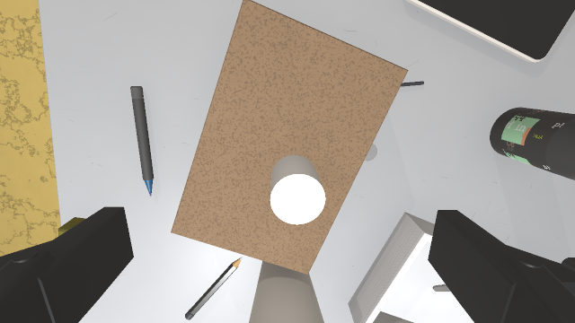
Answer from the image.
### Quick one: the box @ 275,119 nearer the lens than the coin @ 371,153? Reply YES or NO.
YES

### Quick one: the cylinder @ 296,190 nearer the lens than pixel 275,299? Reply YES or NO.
YES

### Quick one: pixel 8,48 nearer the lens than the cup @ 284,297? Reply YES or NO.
NO

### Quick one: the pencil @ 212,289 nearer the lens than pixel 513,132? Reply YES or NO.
NO

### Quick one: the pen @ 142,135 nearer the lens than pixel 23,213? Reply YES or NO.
YES

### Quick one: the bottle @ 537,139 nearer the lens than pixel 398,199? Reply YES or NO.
YES

